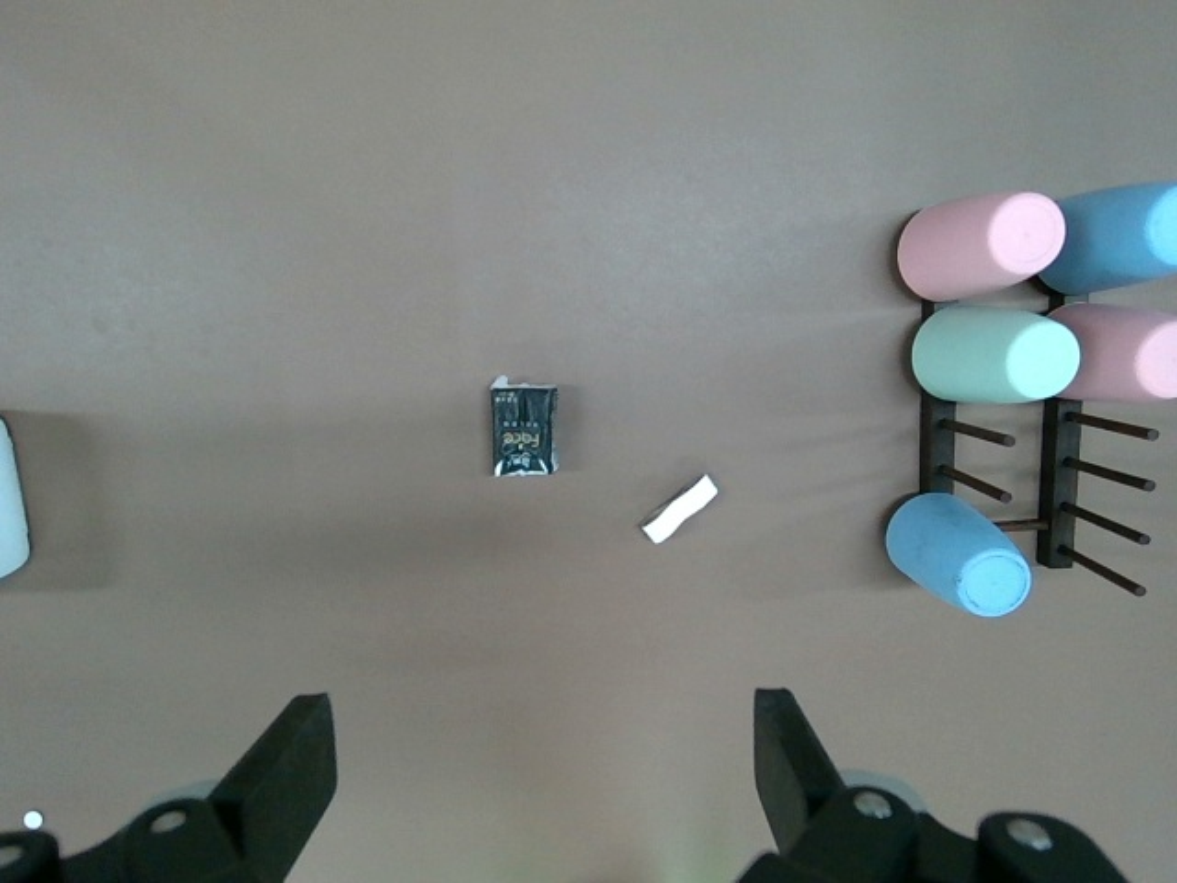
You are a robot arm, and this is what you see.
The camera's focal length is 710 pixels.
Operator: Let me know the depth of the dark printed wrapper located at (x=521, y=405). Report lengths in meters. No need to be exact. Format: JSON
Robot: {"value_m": 0.57}
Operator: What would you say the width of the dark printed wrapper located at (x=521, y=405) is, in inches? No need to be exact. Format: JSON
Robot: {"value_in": 2}
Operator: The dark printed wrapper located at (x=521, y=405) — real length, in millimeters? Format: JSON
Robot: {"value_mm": 71}
